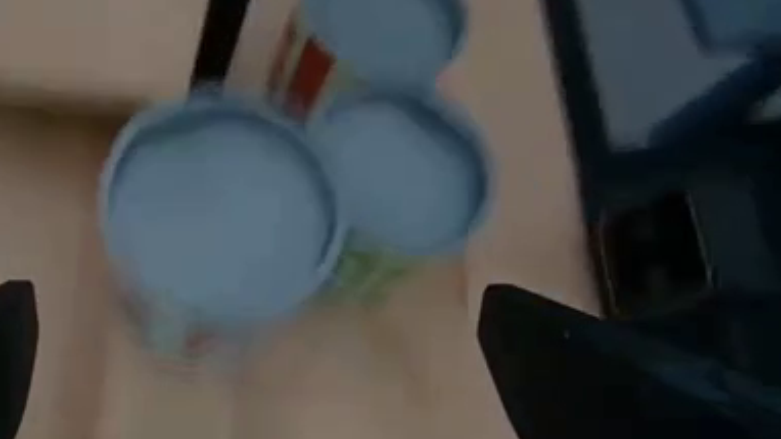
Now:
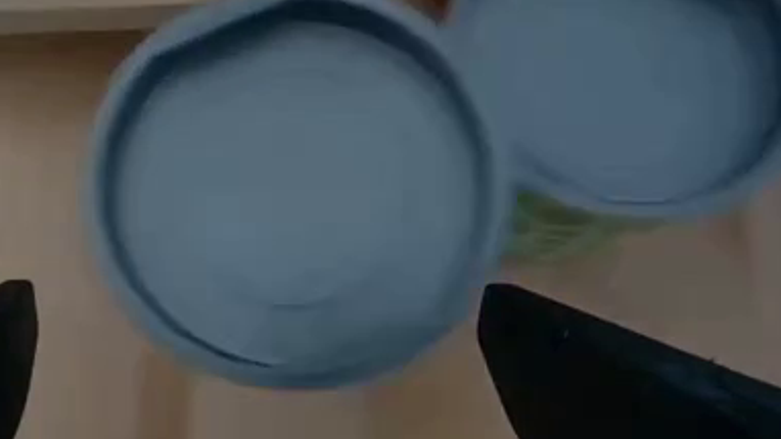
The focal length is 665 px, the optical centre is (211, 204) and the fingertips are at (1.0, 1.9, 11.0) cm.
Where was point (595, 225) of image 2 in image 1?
[381, 264]
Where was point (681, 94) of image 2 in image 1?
[429, 194]
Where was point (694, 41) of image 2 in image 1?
[434, 167]
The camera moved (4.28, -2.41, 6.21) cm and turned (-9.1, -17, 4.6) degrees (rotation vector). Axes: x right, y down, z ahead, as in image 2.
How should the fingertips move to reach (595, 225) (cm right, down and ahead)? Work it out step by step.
Same point in image 1: (381, 264)
Lens distortion: small
With the camera's turn undone = (381, 264) rotated by (9.1, 17, -4.6) degrees = (617, 134)
Shift in y = 134 − 225 = -91 px
Pixels from centre = 134 − 204 = -70 px
Depth = (focal length × move down − pixels from centre × move ahead) / shift = (665 × (-2.41) − (-70) × 6.21) / (-91) = (-1602.65 − (-434.7)) / (-91) = -1167.95 / (-91) = 12.8 cm
Right of the camera = (x − centre x) × depth / focal length = (595 − 211) × 12.8 / 665 = 7.4 cm
Down from the camera = (y − centre y) × depth / focal length = (225 − 204) × 12.8 / 665 = 0.4 cm
Offset = (right, down, depth) − fingertips = (7.4, 0.4, 12.8) − (1.0, 1.9, 11.0) = (6.4, -1.5, 1.8) cm
Between the fingers? no
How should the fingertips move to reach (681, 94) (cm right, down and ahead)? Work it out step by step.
Same point in image 1: (429, 194)
Lens distortion: small
With the camera's turn undone = (429, 194) rotated by (9.1, 17, -4.6) degrees = (680, 46)
Shift in y = 46 − 94 = -48 px
Pixels from centre = 46 − 204 = -158 px
Depth = (focal length × move down − pixels from centre × move ahead) / shift = (665 × (-2.41) − (-158) × 6.21) / (-48) = (-1602.65 − (-981.18)) / (-48) = -621.47 / (-48) = 12.9 cm
Right of the camera ≈ 9.3 cm
Down from the camera ≈ -2.2 cm
Offset = (right, down, depth) − fingertips = (9.3, -2.2, 12.9) − (1.0, 1.9, 11.0) = (8.3, -4.1, 1.9) cm
Between the fingers? no
